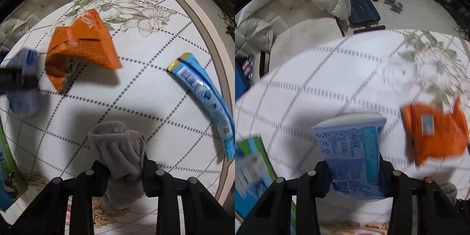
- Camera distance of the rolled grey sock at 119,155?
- 3.3 in
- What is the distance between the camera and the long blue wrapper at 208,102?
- 3.8 in
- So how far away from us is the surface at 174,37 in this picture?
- 3.9 in
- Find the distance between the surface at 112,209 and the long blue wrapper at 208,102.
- 6.5 in
